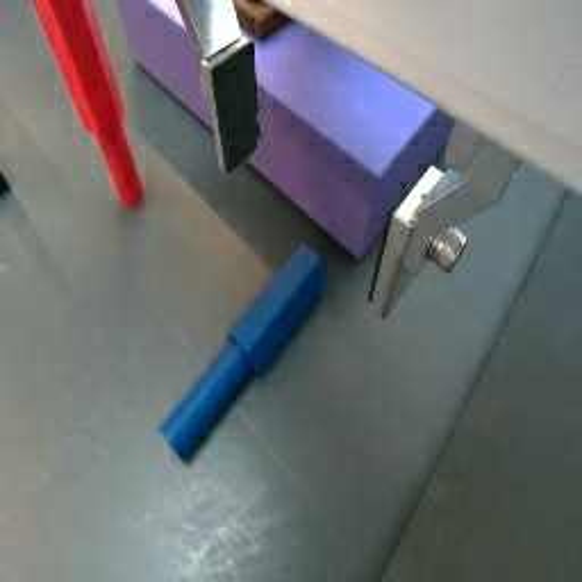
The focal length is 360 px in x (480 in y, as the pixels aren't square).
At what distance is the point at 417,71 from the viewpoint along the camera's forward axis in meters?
0.068

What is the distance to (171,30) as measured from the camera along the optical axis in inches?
8.99

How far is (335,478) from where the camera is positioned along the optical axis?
16.2 cm

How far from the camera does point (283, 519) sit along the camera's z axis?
6.09 inches

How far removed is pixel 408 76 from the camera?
70 mm

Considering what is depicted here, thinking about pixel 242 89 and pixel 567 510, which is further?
pixel 242 89

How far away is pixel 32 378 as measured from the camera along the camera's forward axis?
178 mm

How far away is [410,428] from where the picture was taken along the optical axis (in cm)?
17.2

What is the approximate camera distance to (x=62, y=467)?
0.529 feet

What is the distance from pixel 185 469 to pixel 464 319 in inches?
6.26

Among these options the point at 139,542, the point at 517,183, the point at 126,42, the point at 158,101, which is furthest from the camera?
the point at 126,42

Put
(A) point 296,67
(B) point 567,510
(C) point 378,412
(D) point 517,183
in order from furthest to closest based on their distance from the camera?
(D) point 517,183
(A) point 296,67
(C) point 378,412
(B) point 567,510

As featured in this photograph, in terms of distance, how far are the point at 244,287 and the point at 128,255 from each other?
7.2 cm

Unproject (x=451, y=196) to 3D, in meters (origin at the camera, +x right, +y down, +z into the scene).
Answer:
(0.045, -0.019, 0.096)

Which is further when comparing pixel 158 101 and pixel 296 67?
pixel 158 101

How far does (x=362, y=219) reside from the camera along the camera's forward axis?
0.611 ft

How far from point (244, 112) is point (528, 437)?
0.160m

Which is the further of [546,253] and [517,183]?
[517,183]

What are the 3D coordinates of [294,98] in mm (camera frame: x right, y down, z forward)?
(5, -77, 188)

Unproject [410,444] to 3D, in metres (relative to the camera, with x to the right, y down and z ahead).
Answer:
(0.060, 0.055, 0.169)

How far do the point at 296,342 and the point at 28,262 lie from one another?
0.162m

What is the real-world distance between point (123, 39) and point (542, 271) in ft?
1.121

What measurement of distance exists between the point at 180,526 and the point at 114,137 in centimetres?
15.3
